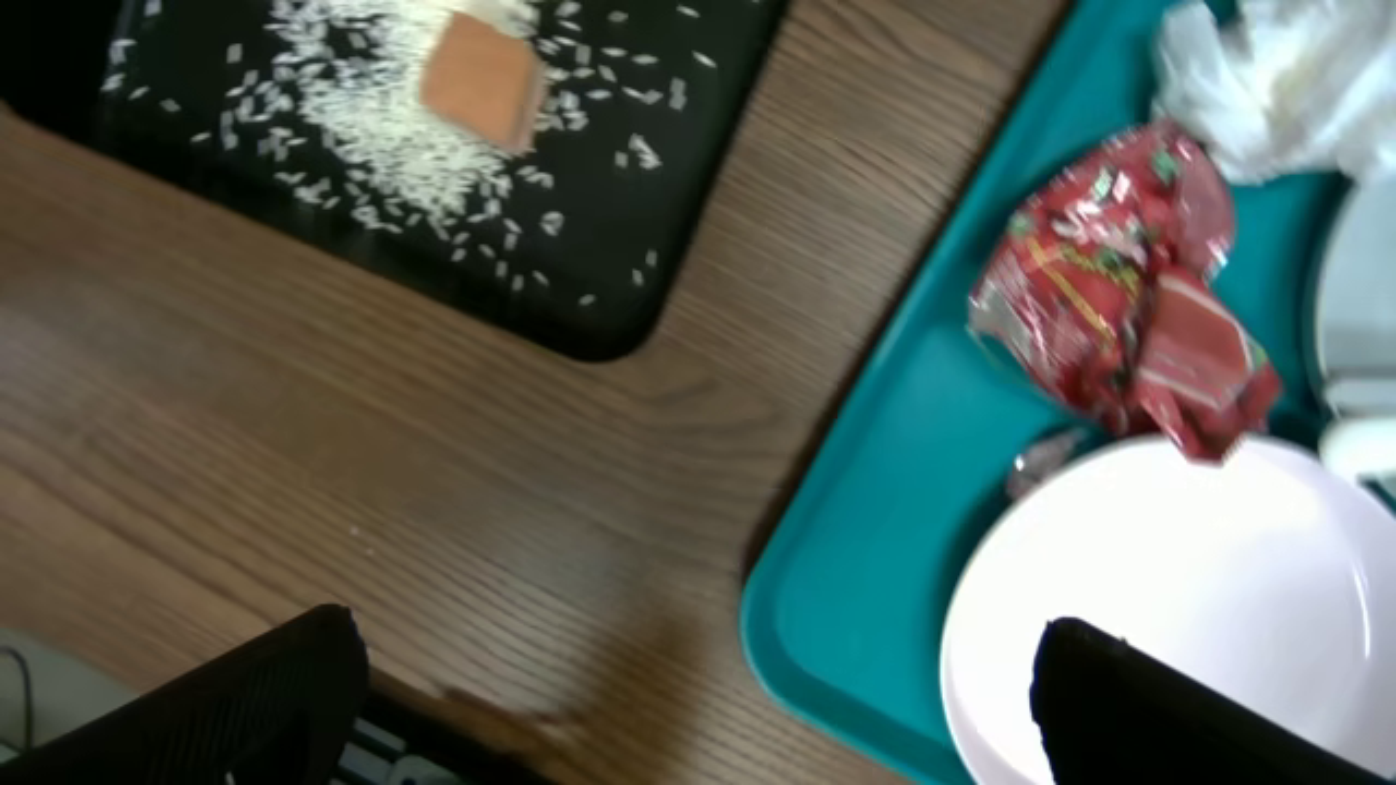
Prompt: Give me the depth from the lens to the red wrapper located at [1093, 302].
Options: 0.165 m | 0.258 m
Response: 0.258 m

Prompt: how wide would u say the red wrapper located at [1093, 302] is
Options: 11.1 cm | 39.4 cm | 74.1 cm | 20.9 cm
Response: 11.1 cm

